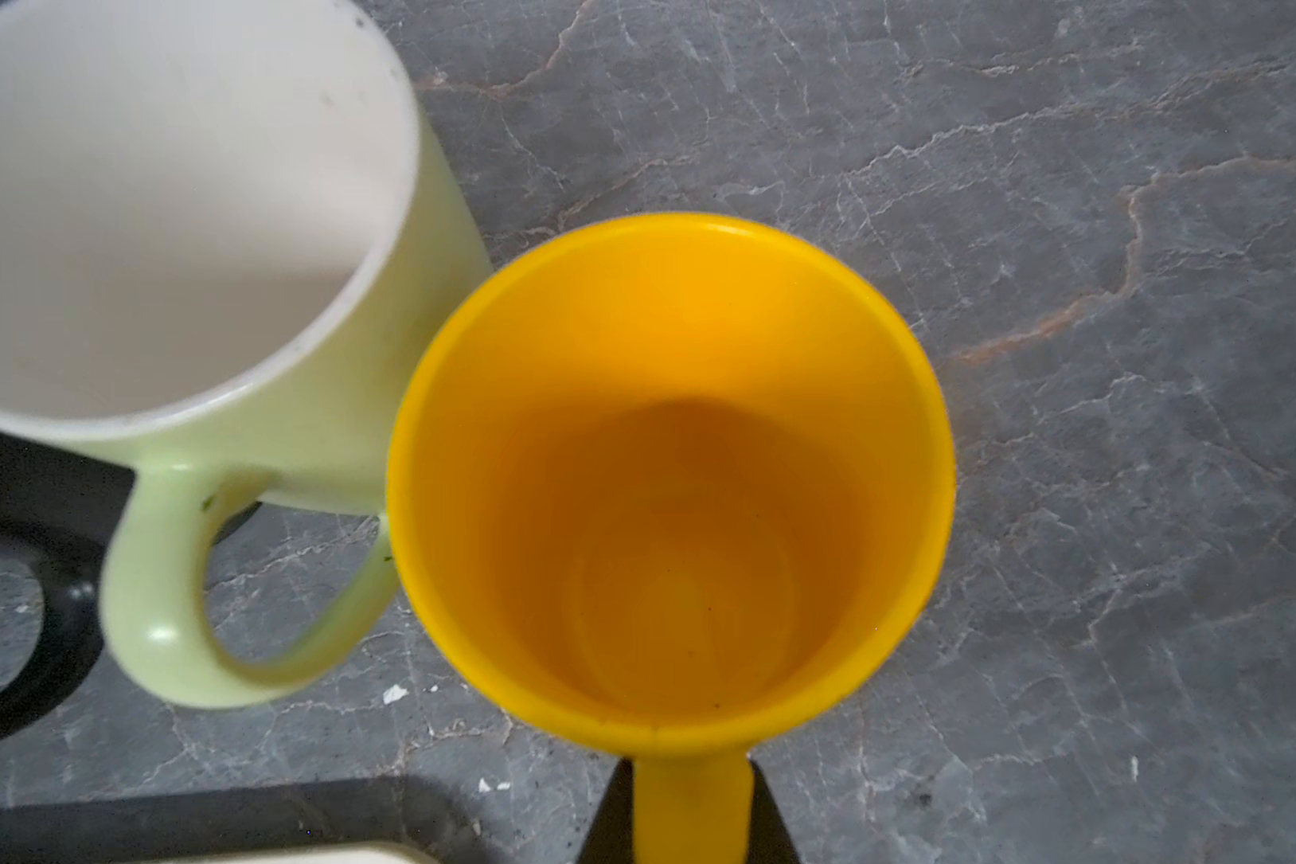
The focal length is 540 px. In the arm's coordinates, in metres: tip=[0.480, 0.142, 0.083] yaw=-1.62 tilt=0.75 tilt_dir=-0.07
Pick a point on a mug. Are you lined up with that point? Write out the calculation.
Mug: pixel (129, 170)
Going straight down, the gripper lands at: (685, 784)
Offset right in the picture ≈ -0.105 m
Offset up in the picture ≈ 0.103 m
Picture right, in the arm's axes = (cos(yaw), sin(yaw)) = (cos(-1.62), sin(-1.62)) = (-0.049, -0.999)
Picture up, in the arm's axes = (-sin(yaw), cos(yaw)) = (0.999, -0.049)
Move = offset right × picture right + offset up × picture up = -0.105 × (-0.049, -0.999) + 0.103 × (0.999, -0.049) = (0.108, 0.100) m
Target = tip + move = (0.480, 0.142) + (0.108, 0.100) = (0.588, 0.242) m
Length of the move = √(0.108² + 0.100²) = 0.147 m
Lined up (within 0.02 m)? 0.147 ≥ 0.02, so no
